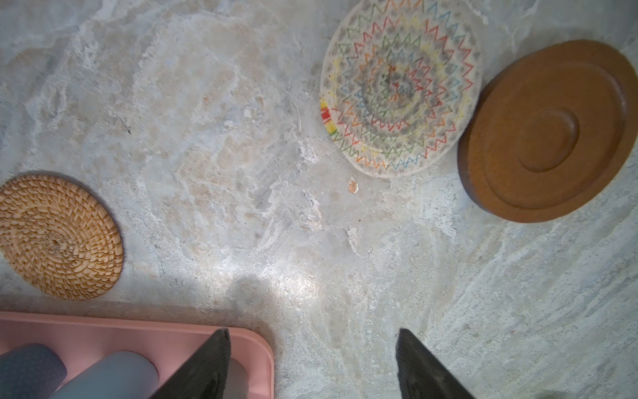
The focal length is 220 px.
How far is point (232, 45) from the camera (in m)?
0.149
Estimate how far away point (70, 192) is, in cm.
17.6
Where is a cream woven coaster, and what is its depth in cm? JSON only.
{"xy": [60, 243], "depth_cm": 18.9}
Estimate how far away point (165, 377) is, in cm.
23.3
